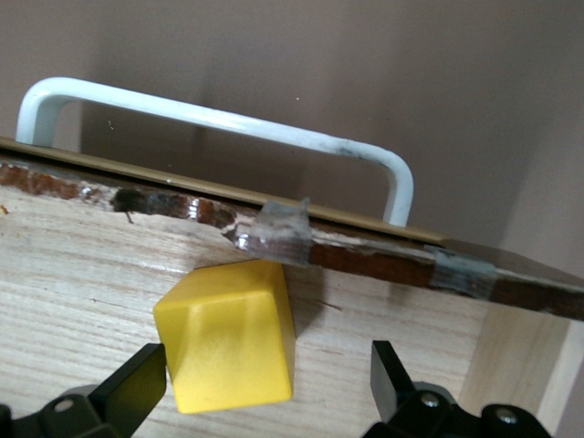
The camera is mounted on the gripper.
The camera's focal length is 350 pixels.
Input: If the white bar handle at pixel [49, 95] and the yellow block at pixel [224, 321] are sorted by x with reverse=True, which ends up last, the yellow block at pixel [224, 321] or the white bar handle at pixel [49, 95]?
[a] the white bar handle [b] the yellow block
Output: [a]
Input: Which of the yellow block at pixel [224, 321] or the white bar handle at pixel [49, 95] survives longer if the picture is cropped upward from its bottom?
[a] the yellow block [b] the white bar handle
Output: [b]
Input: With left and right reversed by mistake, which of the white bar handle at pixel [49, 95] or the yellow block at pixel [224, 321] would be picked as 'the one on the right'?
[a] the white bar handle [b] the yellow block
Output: [a]
